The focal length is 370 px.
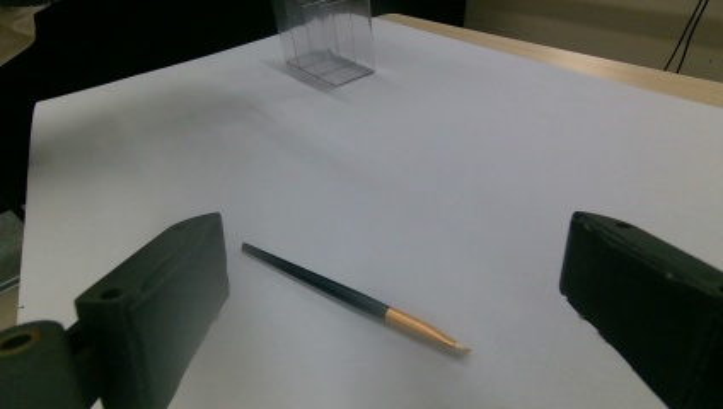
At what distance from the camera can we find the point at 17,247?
126.6 centimetres

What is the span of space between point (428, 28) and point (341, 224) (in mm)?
450

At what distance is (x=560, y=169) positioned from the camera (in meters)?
0.265

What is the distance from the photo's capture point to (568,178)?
0.257 m

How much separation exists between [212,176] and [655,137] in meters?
0.351

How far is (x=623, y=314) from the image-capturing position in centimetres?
7.1

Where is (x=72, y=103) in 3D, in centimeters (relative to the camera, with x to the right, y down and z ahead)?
(-36.7, -13.0, 46.8)

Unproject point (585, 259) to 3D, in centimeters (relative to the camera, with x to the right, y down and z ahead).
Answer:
(5.0, 1.2, 8.1)

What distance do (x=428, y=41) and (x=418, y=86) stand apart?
13.8 cm

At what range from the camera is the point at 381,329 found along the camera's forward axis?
0.610 feet

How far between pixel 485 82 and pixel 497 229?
214 millimetres

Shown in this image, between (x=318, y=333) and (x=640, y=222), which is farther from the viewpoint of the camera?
(x=640, y=222)

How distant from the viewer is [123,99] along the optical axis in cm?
45.6

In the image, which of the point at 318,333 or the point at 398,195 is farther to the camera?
the point at 398,195

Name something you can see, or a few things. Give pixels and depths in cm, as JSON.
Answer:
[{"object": "loose brush", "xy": [355, 299], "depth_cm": 19.5}]

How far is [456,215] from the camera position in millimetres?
242

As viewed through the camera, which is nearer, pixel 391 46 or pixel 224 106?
pixel 224 106

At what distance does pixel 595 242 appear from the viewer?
7.8 cm
